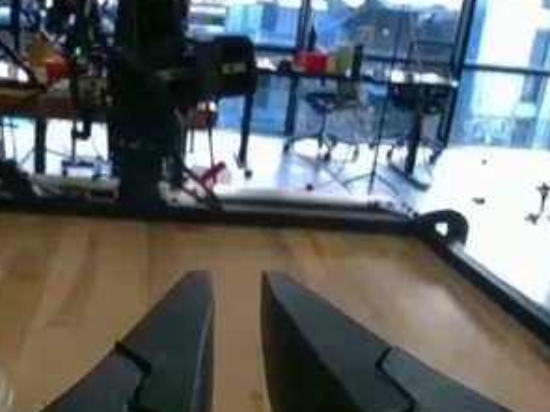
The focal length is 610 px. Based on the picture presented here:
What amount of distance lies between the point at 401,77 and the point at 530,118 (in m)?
1.041

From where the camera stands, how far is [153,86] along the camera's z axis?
576 mm

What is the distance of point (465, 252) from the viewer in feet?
2.471

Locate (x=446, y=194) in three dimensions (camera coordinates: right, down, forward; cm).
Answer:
(106.9, -7.2, 405.9)

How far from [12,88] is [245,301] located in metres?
1.386

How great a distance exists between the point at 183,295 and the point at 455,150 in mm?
4878

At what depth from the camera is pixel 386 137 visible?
4513 millimetres

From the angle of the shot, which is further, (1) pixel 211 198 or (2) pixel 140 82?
(1) pixel 211 198

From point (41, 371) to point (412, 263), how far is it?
1.506 feet

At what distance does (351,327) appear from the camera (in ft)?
0.270

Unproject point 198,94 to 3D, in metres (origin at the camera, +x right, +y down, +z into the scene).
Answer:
(-0.075, -0.108, 0.585)

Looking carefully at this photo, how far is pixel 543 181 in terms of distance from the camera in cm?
440.7

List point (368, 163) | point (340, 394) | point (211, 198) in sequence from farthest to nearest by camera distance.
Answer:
point (368, 163) > point (211, 198) > point (340, 394)

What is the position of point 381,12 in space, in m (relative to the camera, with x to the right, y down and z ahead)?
(0.718, -1.347, 4.352)

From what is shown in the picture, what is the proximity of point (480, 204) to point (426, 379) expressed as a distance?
4.243m

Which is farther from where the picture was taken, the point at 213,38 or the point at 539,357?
the point at 213,38

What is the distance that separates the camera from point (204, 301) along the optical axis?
92 millimetres

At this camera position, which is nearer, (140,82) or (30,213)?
(140,82)

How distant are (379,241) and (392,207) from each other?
96 mm

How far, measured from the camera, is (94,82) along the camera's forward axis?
0.580m

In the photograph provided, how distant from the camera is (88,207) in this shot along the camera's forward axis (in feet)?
2.411

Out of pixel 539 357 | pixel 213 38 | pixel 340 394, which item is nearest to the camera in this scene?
pixel 340 394

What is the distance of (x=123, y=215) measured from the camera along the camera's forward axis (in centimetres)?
74.7
